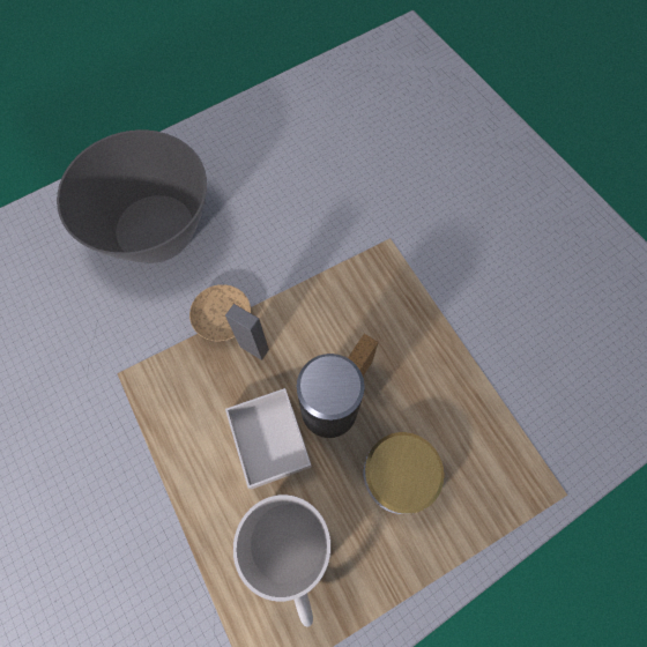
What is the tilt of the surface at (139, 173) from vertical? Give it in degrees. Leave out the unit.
24
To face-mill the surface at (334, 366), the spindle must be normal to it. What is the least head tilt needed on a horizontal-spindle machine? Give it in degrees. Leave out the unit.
90
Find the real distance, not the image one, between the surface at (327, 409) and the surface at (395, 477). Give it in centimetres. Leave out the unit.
12.6
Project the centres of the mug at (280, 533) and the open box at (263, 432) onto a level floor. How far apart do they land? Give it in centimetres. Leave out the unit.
11.3
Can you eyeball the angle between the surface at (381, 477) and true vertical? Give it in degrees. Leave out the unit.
90
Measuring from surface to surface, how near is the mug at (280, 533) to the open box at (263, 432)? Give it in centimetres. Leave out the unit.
2.2
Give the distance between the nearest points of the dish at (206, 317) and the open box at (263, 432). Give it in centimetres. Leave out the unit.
8.3
